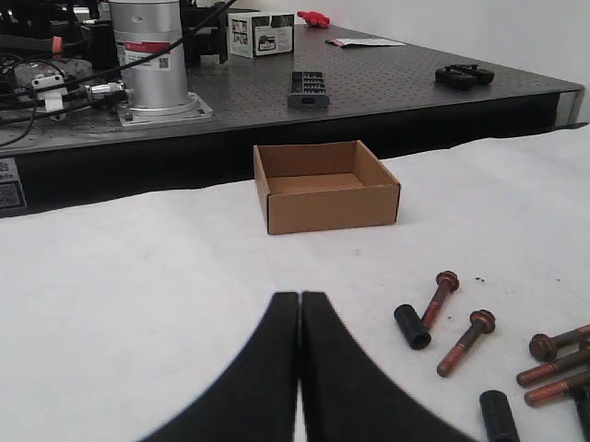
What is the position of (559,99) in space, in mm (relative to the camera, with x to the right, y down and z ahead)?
(499, -192, 870)

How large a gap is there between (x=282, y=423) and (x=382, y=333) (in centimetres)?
31.3

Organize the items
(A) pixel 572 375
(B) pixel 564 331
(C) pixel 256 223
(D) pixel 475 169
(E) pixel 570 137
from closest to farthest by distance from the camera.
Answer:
(A) pixel 572 375, (B) pixel 564 331, (C) pixel 256 223, (D) pixel 475 169, (E) pixel 570 137

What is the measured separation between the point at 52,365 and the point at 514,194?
0.537m

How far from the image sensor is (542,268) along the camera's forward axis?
0.444 m

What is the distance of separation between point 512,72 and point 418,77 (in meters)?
0.217

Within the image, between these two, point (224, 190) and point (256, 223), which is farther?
point (224, 190)

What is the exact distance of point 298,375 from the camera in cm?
10.4

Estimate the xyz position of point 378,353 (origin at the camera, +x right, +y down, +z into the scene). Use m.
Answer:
(0.062, 0.114, 0.342)

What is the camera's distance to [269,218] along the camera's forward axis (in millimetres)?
475

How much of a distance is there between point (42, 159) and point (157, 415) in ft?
1.257

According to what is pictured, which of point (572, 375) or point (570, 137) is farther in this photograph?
point (570, 137)

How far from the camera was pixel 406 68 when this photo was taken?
1.008 metres

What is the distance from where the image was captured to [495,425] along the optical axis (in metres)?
0.278

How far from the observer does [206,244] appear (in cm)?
46.9

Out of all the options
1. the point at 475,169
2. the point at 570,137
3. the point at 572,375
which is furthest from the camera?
the point at 570,137

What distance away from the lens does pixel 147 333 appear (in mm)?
357

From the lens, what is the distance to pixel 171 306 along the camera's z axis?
38.6 cm

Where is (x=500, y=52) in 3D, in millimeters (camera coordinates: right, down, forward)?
(463, -339, 1040)

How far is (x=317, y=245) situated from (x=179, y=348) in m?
0.180

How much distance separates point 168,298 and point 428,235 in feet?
0.907

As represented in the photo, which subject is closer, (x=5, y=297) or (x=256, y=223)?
(x=5, y=297)

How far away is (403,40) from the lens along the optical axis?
133.3 cm
